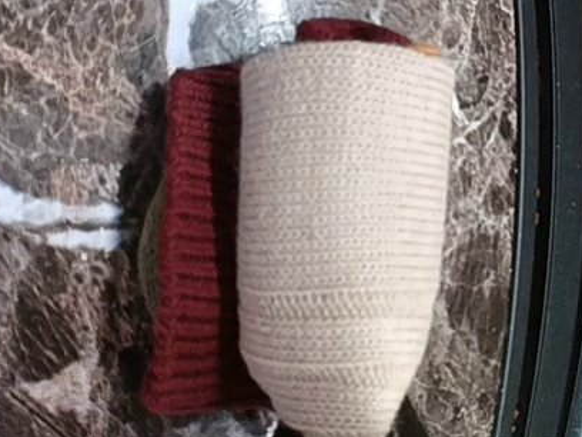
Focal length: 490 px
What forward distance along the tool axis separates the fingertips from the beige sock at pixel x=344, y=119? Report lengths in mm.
9 mm.
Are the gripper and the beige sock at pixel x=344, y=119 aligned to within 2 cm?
No.
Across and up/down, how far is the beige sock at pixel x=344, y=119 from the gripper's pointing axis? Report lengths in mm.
1 mm left and 58 mm up.
